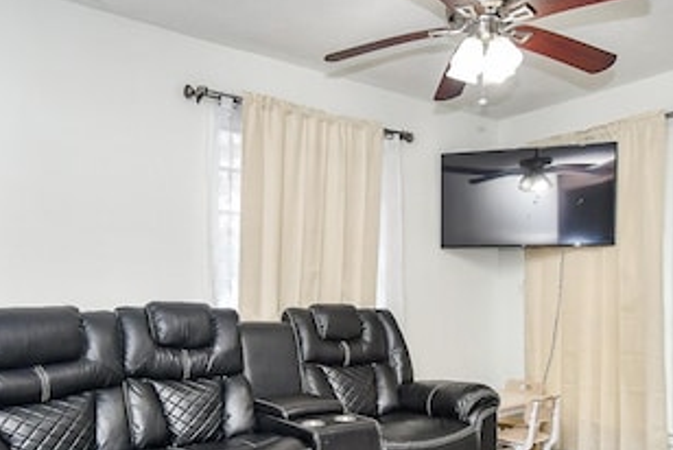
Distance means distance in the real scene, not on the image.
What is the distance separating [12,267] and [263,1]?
177cm

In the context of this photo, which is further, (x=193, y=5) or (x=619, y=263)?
(x=619, y=263)

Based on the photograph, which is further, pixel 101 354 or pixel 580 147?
pixel 580 147

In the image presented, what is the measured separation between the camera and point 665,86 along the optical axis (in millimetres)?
4018

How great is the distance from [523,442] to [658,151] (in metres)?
2.06

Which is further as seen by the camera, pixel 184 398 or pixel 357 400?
pixel 357 400

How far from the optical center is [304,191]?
3937mm

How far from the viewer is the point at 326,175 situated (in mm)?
4084

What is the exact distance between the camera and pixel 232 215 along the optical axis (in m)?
3.76

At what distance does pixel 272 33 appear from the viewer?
3.60m

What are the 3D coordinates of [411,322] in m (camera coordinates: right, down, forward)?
(0.57, 0.74, 4.48)

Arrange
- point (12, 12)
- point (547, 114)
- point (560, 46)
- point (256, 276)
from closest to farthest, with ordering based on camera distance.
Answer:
point (560, 46), point (12, 12), point (256, 276), point (547, 114)

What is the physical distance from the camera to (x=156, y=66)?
11.7ft

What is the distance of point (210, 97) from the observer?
12.1ft

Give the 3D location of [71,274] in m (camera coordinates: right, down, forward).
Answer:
(-1.33, 0.27, 3.18)

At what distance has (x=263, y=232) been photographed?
3748 mm

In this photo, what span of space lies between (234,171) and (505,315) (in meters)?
2.51

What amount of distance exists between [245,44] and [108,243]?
4.62 ft

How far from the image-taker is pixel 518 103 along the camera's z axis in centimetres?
469

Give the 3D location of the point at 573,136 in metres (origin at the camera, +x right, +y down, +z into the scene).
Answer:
(1.74, -0.63, 4.47)

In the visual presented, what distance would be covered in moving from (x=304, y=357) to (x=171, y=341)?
0.80 meters

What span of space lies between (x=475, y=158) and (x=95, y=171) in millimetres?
2577

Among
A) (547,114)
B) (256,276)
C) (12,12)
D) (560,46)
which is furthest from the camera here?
(547,114)
